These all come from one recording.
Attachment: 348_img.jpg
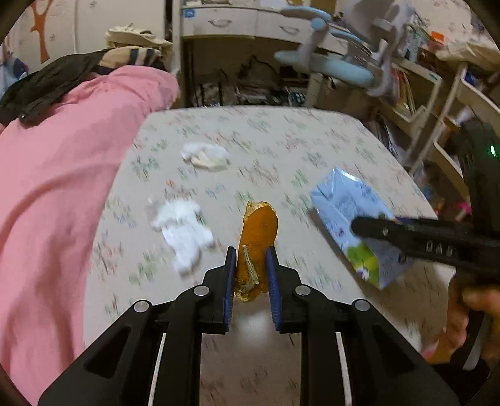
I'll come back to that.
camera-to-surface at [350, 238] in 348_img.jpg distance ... 0.16 meters
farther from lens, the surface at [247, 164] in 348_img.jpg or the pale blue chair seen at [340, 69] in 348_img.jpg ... the pale blue chair seen at [340, 69] in 348_img.jpg
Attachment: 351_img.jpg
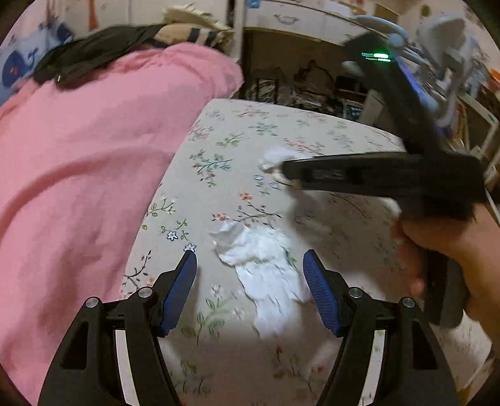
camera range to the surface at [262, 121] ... 0.26 meters
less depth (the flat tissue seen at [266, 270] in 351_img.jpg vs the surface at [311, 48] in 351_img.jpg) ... the flat tissue seen at [266, 270] in 351_img.jpg
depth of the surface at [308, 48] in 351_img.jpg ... 1.11 meters
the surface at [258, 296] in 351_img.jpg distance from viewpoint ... 0.12 meters
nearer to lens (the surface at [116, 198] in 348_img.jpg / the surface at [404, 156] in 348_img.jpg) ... the surface at [116, 198] in 348_img.jpg
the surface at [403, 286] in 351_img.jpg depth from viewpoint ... 0.12 meters
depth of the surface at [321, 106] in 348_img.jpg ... 0.80 meters
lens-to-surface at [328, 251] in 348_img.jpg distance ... 0.18 meters
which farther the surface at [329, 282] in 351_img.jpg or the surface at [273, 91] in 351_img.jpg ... the surface at [273, 91] in 351_img.jpg
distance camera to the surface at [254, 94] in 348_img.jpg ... 1.31 meters
